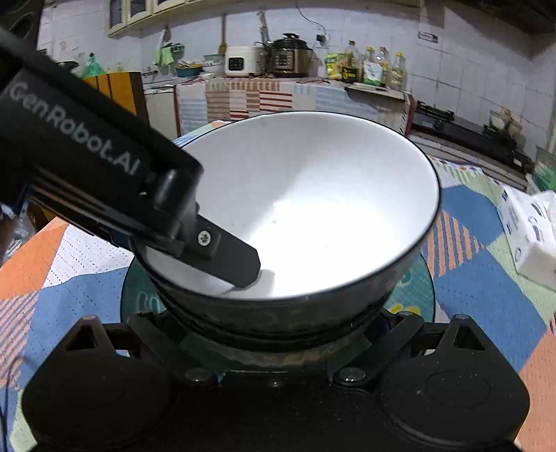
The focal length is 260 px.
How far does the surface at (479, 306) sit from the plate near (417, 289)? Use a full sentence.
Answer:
The direct distance between the plate near (417, 289) and the surface at (479, 306) works out to 4.1 inches.
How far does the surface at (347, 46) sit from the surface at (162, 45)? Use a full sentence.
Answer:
The direct distance between the surface at (162, 45) and the surface at (347, 46) works out to 59.7 inches.
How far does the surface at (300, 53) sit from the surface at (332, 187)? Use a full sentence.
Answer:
The direct distance between the surface at (332, 187) and the surface at (300, 53) works out to 58.9 inches.
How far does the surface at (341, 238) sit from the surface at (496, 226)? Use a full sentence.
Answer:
The direct distance between the surface at (496, 226) and the surface at (341, 238) works out to 12.2 inches.
